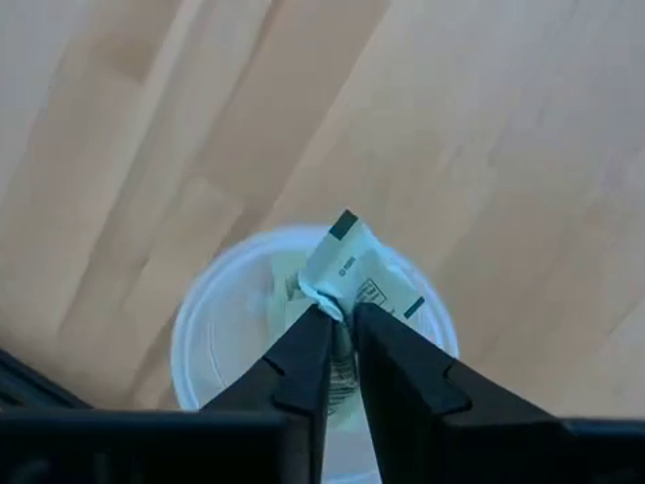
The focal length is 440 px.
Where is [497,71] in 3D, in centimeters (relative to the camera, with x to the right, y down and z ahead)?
(8.5, -8.3, 22.0)

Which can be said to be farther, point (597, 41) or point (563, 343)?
point (563, 343)

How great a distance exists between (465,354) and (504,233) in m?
0.069

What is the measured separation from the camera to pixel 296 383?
0.065m

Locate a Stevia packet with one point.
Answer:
(351, 266)

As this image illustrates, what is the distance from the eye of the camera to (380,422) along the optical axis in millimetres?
83

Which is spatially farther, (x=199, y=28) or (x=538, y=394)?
(x=538, y=394)

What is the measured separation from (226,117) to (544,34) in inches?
6.34

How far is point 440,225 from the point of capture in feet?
0.765

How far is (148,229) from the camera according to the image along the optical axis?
0.241m

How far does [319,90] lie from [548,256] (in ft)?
0.479

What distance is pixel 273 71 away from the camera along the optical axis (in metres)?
0.224

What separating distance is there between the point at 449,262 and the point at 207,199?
0.135 metres

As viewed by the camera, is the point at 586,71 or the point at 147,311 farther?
the point at 147,311

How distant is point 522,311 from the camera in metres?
0.239

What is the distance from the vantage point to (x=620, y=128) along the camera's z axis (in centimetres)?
22.2

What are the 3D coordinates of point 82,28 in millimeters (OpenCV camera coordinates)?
(-129, -115, 224)

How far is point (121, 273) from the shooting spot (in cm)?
24.6
